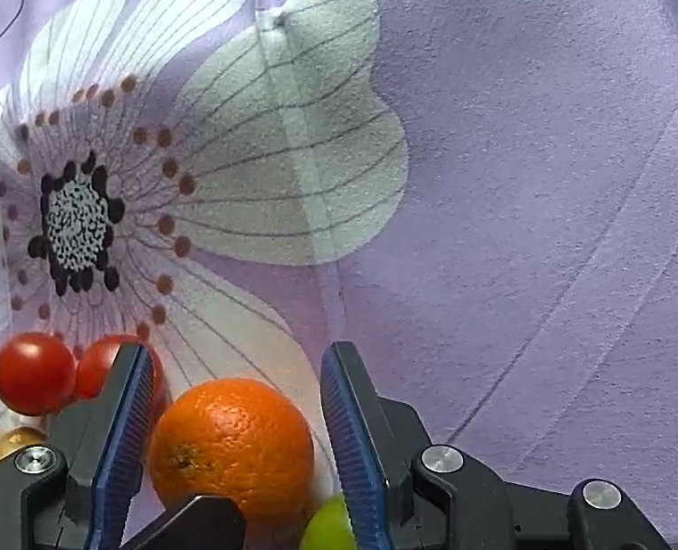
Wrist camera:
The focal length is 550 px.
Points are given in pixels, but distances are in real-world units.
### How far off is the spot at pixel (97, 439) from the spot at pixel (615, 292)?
10 centimeters

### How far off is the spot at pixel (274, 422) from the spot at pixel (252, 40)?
10 centimeters

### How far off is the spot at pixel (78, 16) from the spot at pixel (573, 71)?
20 centimeters

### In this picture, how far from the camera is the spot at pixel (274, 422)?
12 centimeters

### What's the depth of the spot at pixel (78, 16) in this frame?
20 centimeters

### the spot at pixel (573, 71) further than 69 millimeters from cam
Yes

